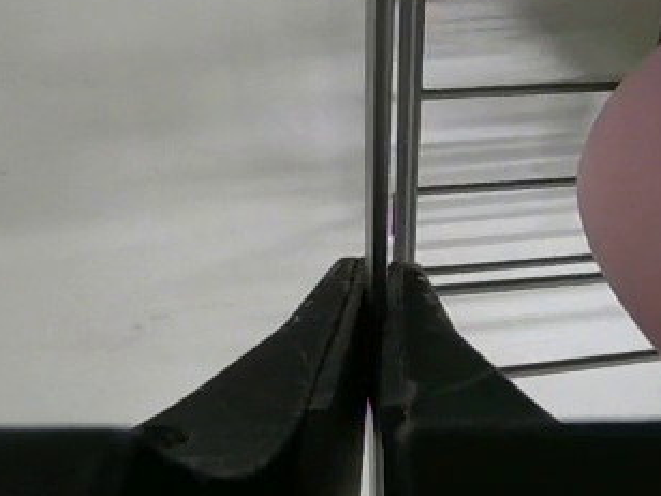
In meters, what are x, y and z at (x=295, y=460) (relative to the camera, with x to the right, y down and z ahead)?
(-0.003, 0.016, 0.066)

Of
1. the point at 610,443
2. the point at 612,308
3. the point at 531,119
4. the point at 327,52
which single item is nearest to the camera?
the point at 610,443

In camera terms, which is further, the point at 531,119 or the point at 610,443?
the point at 531,119

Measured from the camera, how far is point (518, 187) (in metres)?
0.254

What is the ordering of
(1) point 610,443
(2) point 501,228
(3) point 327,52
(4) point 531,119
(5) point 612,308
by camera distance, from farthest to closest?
(5) point 612,308 → (2) point 501,228 → (4) point 531,119 → (3) point 327,52 → (1) point 610,443

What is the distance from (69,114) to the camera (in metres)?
0.224

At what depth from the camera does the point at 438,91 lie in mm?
227

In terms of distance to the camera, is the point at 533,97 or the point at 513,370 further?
the point at 513,370

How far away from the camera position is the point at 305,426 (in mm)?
79

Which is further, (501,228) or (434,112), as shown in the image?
(501,228)

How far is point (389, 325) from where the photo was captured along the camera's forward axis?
0.111m

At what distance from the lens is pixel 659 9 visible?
0.699 feet

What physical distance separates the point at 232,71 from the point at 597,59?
0.100 meters

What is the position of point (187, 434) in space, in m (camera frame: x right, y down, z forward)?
(-0.013, 0.017, 0.078)

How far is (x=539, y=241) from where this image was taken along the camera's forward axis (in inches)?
10.65

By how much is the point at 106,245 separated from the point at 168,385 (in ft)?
0.228

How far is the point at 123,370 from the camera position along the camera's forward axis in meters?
0.296

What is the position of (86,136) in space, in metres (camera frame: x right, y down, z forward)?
(-0.065, -0.030, 0.229)

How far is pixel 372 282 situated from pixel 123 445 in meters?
0.103

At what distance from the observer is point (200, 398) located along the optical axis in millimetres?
90

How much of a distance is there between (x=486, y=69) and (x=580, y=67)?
2.7 centimetres

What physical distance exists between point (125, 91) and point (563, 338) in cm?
17.8

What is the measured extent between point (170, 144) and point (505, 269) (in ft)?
0.384
